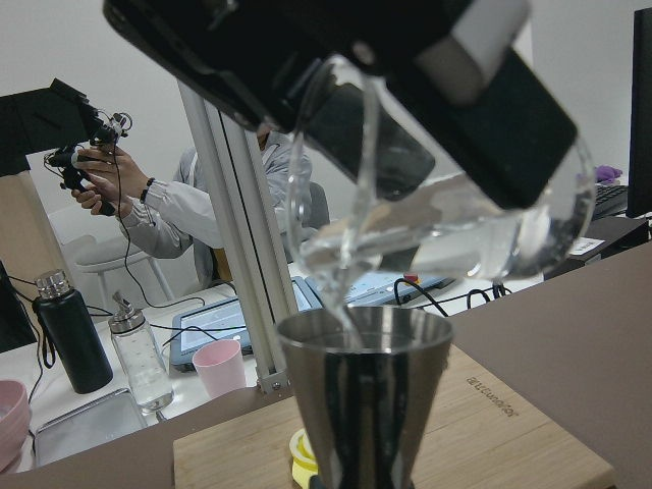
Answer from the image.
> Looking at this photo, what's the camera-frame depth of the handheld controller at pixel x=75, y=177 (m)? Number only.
1.029
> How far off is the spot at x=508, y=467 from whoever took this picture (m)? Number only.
0.380
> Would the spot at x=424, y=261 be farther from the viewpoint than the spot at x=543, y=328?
no
